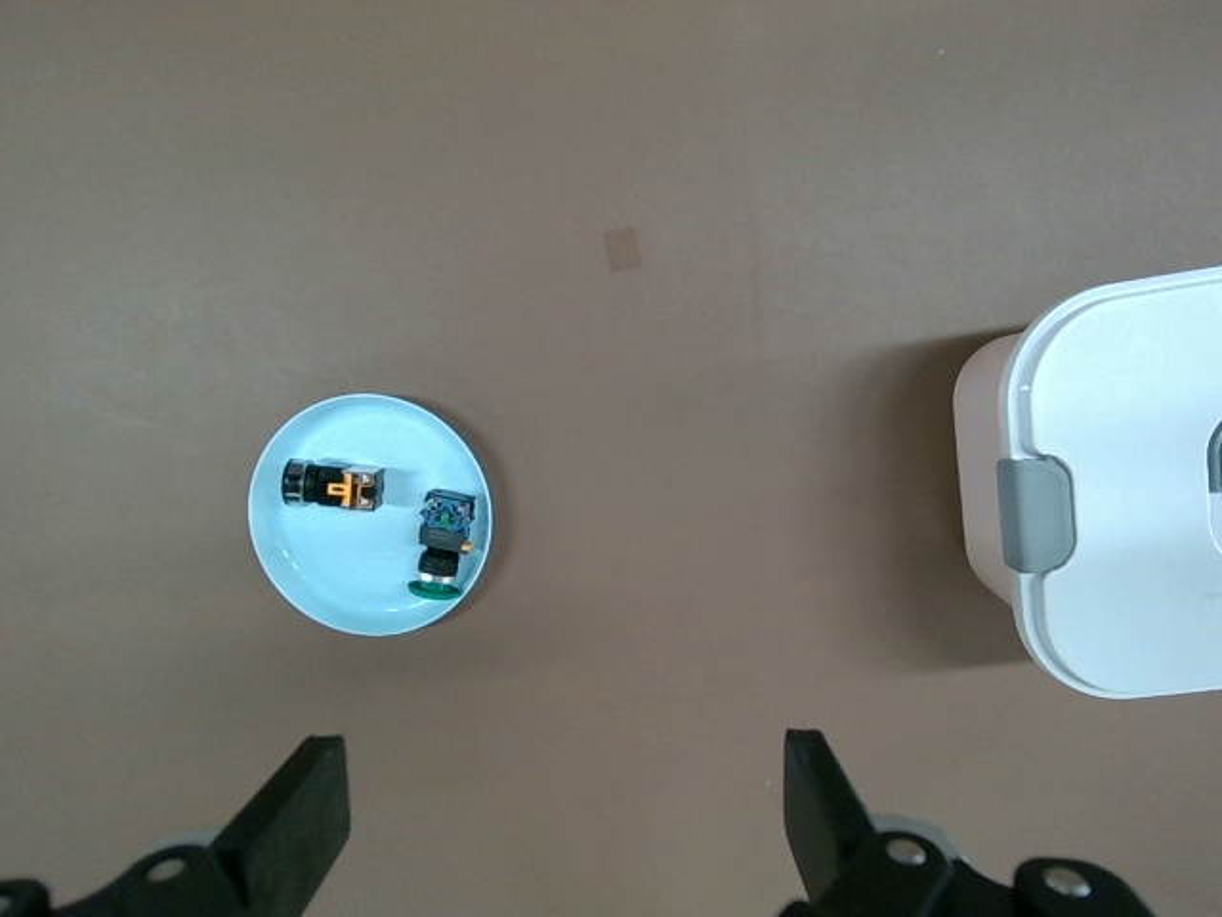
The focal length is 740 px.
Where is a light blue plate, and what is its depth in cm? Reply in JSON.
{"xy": [340, 564], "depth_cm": 57.7}
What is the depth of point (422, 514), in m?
0.54
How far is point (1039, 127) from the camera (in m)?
0.53
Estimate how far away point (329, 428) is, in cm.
56.4
